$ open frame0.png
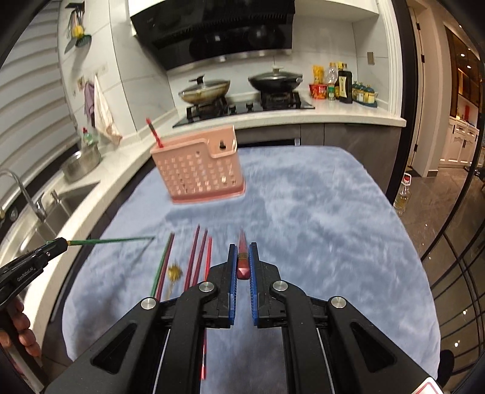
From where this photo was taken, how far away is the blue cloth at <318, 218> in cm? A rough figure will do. 32 centimeters.
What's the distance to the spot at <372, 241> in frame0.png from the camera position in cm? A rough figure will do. 26 centimeters.
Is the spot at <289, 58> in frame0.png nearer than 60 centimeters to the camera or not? No.
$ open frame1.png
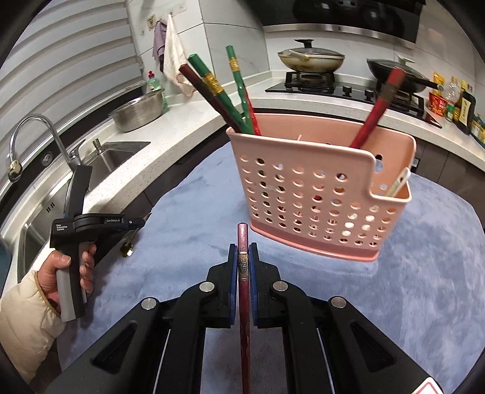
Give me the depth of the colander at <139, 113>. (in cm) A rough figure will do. 59 centimeters.
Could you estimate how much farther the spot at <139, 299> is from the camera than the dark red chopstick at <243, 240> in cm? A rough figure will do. 8 centimeters.
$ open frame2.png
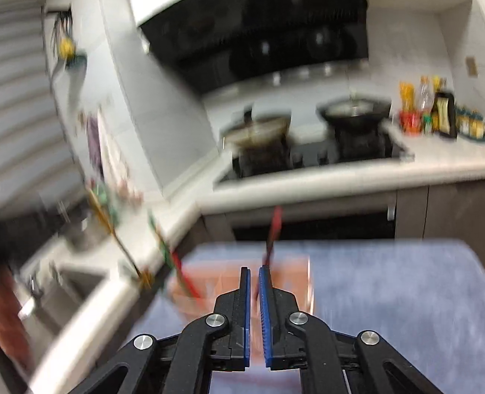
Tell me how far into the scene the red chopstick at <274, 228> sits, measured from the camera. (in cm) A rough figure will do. 24 centimeters.
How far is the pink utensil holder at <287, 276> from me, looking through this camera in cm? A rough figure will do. 27 centimeters.
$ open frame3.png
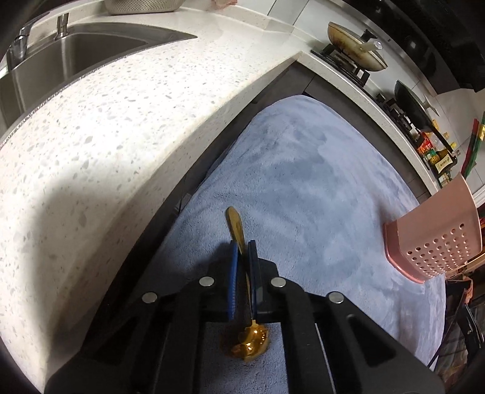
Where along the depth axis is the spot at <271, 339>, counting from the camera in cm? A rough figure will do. 9 centimeters.
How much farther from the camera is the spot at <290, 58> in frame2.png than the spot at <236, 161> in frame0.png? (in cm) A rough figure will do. 53 centimeters.
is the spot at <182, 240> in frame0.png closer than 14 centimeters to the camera No.
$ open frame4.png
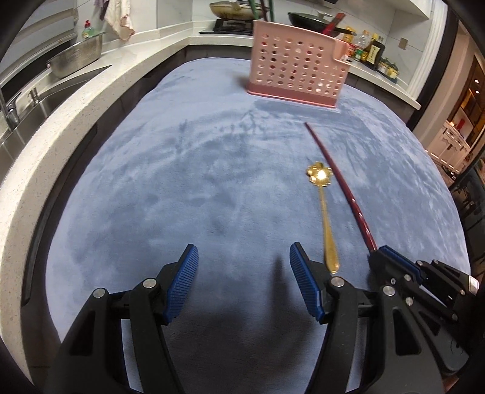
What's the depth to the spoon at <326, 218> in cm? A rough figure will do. 17 centimeters.
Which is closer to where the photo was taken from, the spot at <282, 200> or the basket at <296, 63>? The spot at <282, 200>.
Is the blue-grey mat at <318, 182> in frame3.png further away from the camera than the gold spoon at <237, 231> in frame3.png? Yes.
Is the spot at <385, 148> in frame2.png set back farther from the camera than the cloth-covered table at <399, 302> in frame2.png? Yes.
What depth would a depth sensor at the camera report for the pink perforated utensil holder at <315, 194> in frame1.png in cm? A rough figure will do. 16 centimeters.
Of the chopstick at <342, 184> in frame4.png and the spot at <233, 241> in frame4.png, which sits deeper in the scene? The chopstick at <342, 184> in frame4.png.
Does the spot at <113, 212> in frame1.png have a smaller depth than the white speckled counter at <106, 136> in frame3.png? No.
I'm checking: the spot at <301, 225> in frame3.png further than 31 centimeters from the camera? No.
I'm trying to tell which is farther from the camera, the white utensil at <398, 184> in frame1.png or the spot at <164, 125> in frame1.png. The spot at <164, 125> in frame1.png.
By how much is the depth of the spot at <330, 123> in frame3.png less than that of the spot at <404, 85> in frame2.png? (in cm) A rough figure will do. 55 centimeters.
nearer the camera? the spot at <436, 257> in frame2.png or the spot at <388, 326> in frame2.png The spot at <388, 326> in frame2.png.
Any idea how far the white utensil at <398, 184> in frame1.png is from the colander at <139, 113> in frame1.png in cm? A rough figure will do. 79 centimeters.
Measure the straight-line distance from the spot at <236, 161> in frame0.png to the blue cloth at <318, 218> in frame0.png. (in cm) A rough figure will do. 20 centimeters.
